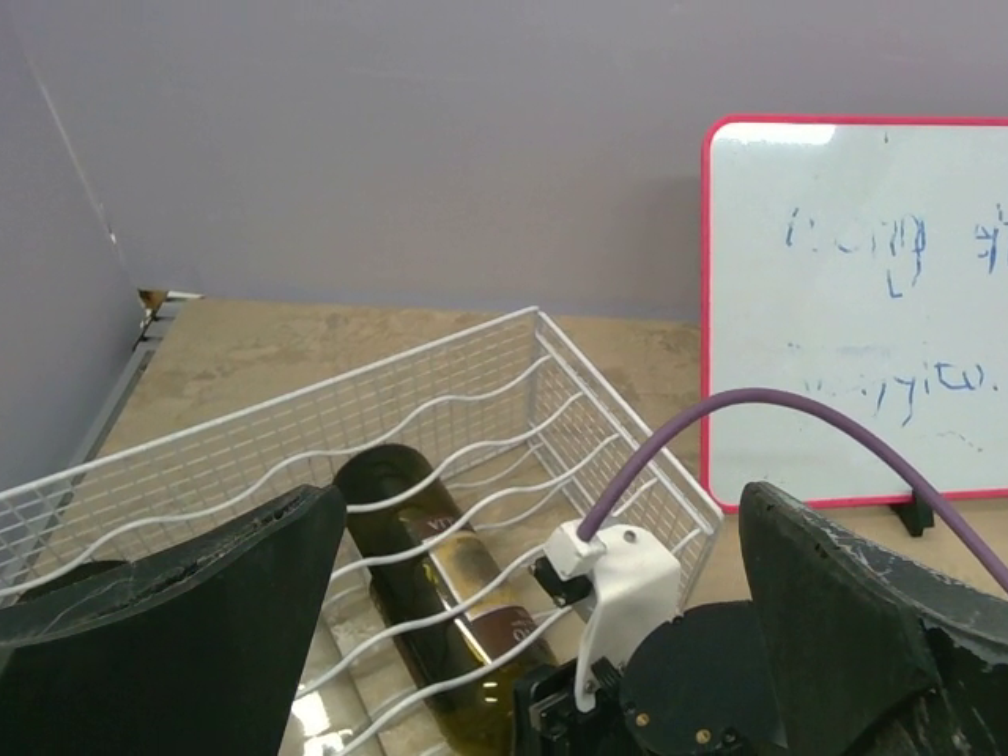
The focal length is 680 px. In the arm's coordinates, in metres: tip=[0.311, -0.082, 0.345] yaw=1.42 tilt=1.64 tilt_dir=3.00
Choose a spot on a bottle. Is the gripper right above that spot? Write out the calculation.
Bottle: pixel (426, 583)
Going straight down, the gripper lands: below the image
Gap right in the image ≈ -0.055 m
Gap up in the image ≈ 0.119 m
Image right, in the arm's axes = (cos(yaw), sin(yaw)) = (cos(1.42), sin(1.42)) = (0.150, 0.989)
Image up, in the arm's axes = (-sin(yaw), cos(yaw)) = (-0.989, 0.150)
Move = gap right * image right + gap up * image up = -0.055 * (0.150, 0.989) + 0.119 * (-0.989, 0.150) = (-0.126, -0.037) m
New position = tip + move = (0.311, -0.082) + (-0.126, -0.037) = (0.185, -0.119) m
Distance to move = sqrt((-0.126)^2 + (-0.037)^2) = 0.131 m
Lined up (within 0.02 m)? 0.131 >= 0.02, so no
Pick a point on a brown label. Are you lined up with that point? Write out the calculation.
Brown label: pixel (462, 566)
Going straight down, the gripper lands: below the image
Gap right in the image ≈ -0.034 m
Gap up in the image ≈ 0.133 m
Image right, in the arm's axes = (cos(yaw), sin(yaw)) = (cos(1.42), sin(1.42)) = (0.150, 0.989)
Image up, in the arm's axes = (-sin(yaw), cos(yaw)) = (-0.989, 0.150)
Move = gap right * image right + gap up * image up = -0.034 * (0.150, 0.989) + 0.133 * (-0.989, 0.150) = (-0.137, -0.014) m
New position = tip + move = (0.311, -0.082) + (-0.137, -0.014) = (0.174, -0.096) m
Distance to move = sqrt((-0.137)^2 + (-0.014)^2) = 0.138 m
Lined up (within 0.02 m)? 0.138 >= 0.02, so no
